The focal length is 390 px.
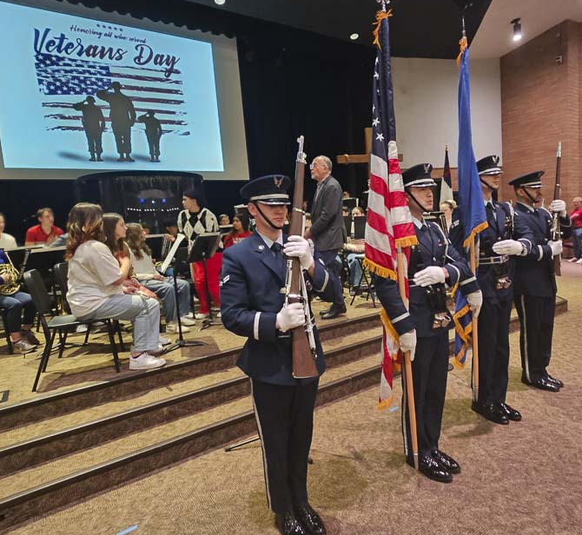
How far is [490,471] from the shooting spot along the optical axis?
98.5 inches

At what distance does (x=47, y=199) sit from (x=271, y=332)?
7.02 meters

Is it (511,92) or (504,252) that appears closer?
(504,252)

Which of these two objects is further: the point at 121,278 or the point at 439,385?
the point at 121,278

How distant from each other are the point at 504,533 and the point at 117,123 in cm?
791

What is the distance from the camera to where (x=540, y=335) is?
349 cm

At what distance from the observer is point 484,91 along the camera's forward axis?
467 inches

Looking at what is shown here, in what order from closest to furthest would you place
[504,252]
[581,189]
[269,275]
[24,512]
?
1. [269,275]
2. [24,512]
3. [504,252]
4. [581,189]

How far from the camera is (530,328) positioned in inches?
137

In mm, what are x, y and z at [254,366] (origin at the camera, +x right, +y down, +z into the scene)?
(-179, 479, 1864)

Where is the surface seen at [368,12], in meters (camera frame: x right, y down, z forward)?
(1.75, -5.76, 8.64)

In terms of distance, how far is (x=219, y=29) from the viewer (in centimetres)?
828

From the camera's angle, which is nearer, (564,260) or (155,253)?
(155,253)

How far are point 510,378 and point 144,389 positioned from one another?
11.4ft

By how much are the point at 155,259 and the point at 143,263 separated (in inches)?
36.8

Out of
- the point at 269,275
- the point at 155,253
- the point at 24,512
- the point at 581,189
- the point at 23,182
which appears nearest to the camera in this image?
the point at 269,275

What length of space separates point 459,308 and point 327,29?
8.85m

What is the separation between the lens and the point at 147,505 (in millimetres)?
2334

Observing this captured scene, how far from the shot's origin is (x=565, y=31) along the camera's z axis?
9936mm

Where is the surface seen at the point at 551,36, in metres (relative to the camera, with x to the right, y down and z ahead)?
(6.93, -6.15, 10.29)

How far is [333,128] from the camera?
11.1m

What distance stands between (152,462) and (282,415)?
1331 mm

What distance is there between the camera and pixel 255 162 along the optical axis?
9.84 meters
